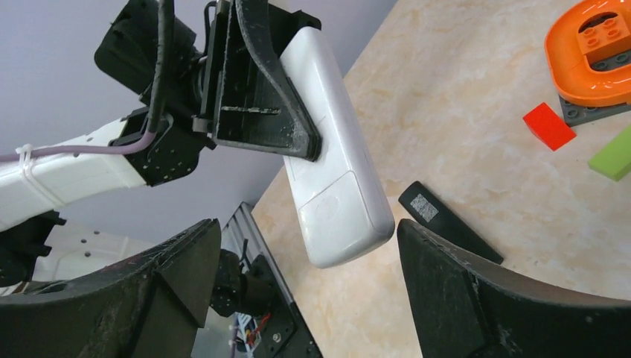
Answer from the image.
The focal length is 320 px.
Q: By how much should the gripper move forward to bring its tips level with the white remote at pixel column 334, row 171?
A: Approximately 2.5 centimetres.
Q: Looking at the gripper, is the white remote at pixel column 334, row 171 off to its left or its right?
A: Right.
